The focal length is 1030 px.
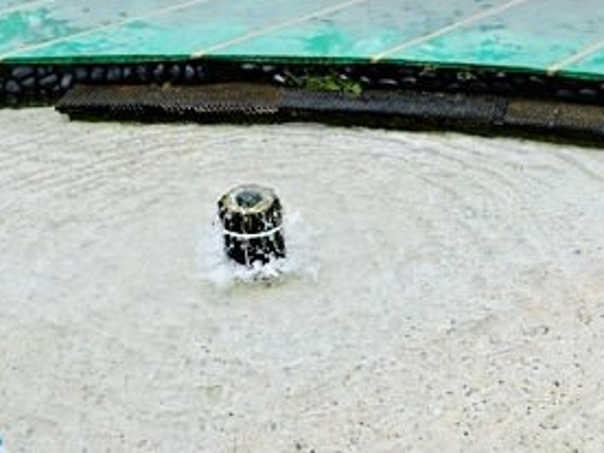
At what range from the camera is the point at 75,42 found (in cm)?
700

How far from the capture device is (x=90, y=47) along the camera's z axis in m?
6.90

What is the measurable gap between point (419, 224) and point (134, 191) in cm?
162

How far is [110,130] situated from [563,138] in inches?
109

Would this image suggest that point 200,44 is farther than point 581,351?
Yes

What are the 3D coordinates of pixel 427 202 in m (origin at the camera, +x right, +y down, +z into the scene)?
(0.66, -0.13, 5.36)

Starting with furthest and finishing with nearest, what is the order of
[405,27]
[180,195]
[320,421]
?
1. [405,27]
2. [180,195]
3. [320,421]

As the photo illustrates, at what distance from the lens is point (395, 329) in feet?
14.4

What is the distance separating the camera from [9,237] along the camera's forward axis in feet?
17.6

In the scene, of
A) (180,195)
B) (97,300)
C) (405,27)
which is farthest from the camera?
(405,27)

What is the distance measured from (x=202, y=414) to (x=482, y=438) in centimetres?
107

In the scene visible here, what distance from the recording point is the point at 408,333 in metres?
4.35

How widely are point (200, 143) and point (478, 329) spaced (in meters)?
2.54

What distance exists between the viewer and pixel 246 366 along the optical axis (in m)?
4.27

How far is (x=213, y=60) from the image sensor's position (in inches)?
262

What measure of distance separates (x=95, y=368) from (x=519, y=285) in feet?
6.07

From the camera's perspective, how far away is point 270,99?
6.40 m

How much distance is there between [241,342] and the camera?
4421 mm

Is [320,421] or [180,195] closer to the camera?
[320,421]

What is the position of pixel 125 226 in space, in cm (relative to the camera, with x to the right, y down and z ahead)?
(-89, 0, 539)

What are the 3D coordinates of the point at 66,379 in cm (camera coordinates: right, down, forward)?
(-94, 61, 432)

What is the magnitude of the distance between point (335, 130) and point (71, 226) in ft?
5.69

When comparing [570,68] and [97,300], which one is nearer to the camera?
[97,300]
